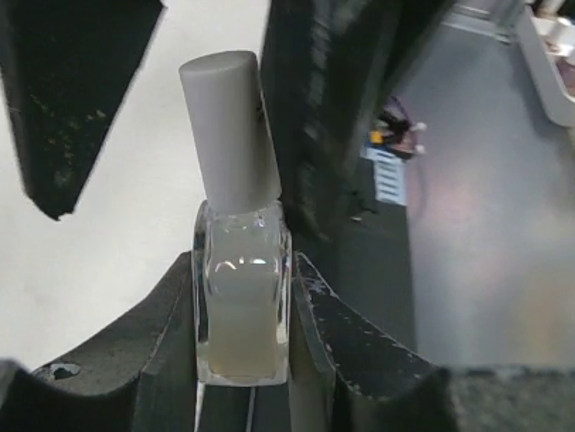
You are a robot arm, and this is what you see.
Give me the depth of the bottle. Report lengths in m.
approximately 0.128 m
Let me check the distance from the spot at pixel (71, 143) to the spot at pixel (275, 402). Report lengths in m.
approximately 0.320 m
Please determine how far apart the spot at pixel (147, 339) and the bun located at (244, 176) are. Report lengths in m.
no bun in view
